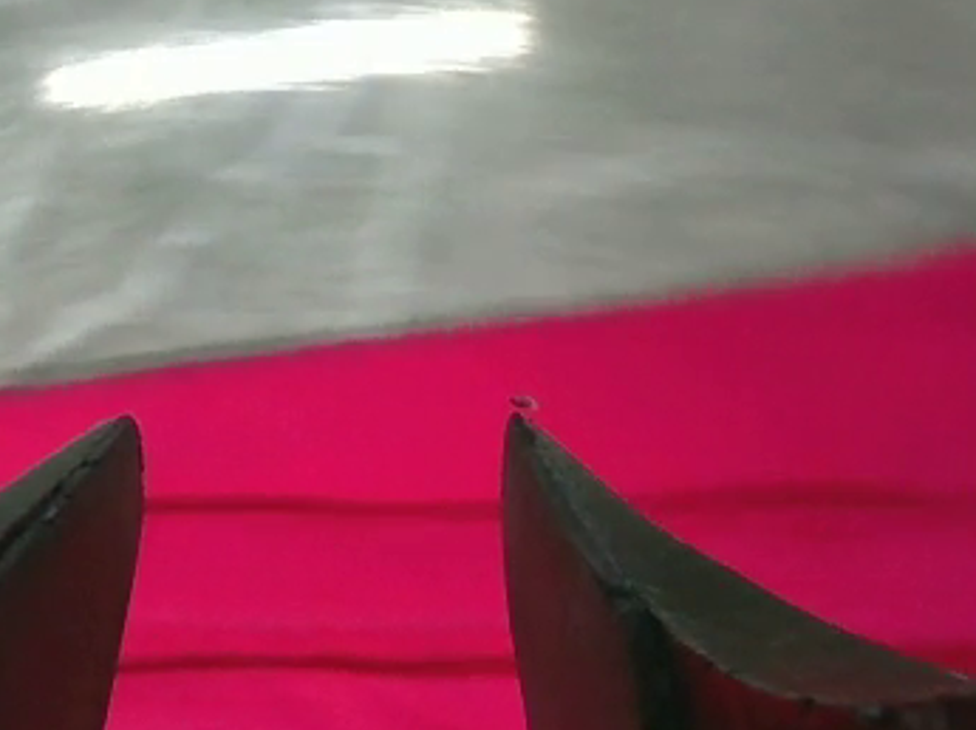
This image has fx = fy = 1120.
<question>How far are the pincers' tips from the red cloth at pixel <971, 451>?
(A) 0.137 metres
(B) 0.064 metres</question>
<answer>(A)</answer>
